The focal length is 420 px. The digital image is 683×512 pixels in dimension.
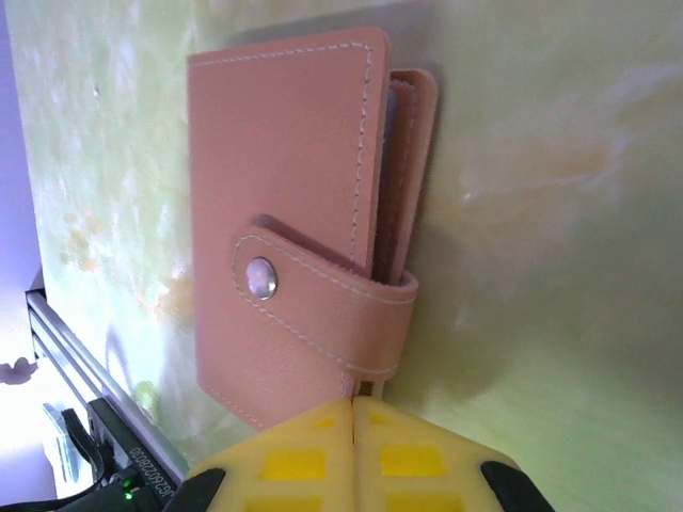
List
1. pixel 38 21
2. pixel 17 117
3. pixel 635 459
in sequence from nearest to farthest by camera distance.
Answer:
pixel 635 459 → pixel 38 21 → pixel 17 117

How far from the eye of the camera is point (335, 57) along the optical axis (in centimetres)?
8.0

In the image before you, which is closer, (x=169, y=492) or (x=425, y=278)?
(x=425, y=278)

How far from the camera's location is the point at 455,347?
0.298 ft

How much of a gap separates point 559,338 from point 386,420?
0.035 meters

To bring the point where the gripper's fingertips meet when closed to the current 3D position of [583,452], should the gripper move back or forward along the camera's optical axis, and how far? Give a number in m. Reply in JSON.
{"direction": "back", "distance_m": 0.017}

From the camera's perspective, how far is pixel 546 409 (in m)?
0.079

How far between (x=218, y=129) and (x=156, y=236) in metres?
0.099

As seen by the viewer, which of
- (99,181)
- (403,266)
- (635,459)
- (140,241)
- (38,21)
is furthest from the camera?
(38,21)

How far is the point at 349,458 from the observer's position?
6.6 cm

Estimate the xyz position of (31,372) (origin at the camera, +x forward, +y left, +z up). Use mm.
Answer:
(461, 351, -130)

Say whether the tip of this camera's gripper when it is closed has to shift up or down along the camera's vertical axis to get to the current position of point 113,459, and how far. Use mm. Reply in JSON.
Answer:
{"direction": "down", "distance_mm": 93}

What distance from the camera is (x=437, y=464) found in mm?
67

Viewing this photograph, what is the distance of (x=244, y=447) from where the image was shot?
70 millimetres

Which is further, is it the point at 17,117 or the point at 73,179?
the point at 17,117

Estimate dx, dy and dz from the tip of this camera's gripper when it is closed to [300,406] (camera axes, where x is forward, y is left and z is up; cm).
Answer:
(1.3, 1.3, -0.2)

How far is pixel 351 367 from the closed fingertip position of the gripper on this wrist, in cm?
1.4

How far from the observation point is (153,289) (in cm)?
20.2

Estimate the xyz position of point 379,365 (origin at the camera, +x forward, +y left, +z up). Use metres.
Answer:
(0.087, -0.007, -0.023)

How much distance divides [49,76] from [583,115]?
0.317m

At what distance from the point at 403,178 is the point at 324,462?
0.055m

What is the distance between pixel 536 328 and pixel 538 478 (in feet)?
0.103

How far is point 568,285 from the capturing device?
73 millimetres

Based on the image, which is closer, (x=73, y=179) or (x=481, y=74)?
(x=481, y=74)

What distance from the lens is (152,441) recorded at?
0.789 feet

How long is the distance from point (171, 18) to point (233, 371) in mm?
129

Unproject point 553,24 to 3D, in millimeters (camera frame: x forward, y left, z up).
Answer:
(68, -35, 39)
